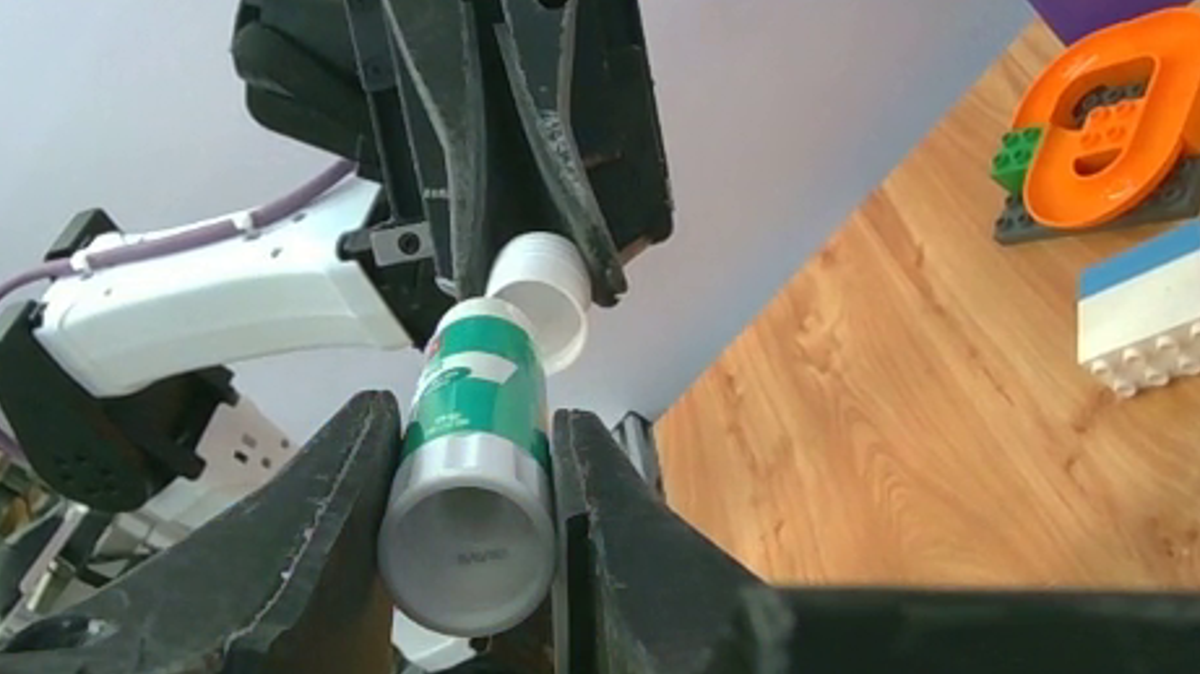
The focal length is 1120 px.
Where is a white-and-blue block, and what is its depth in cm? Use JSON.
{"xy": [1164, 313], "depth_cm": 49.3}
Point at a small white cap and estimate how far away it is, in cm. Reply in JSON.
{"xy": [537, 279], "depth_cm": 19.7}
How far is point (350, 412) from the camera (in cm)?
14.0
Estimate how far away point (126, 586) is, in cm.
8.6
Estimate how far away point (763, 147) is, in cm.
85.6
